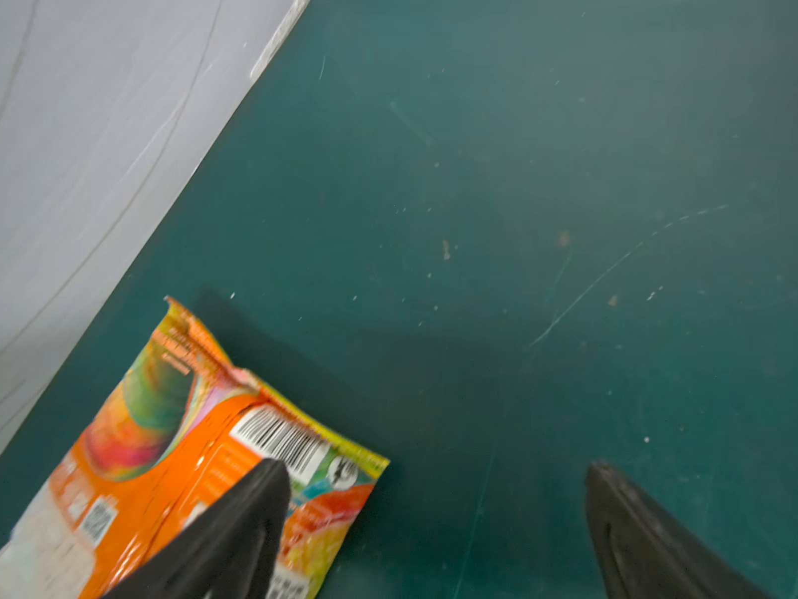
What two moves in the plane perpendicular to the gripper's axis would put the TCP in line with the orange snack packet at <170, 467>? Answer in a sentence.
To line the gripper up with the orange snack packet at <170, 467> in its own frame, it should move 9.9 cm to the left and 2.2 cm down.
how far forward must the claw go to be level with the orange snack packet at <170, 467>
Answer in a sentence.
The orange snack packet at <170, 467> lies ahead of the gripper tips, along the gripper axis, by 2.1 cm.
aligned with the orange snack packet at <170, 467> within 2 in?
no
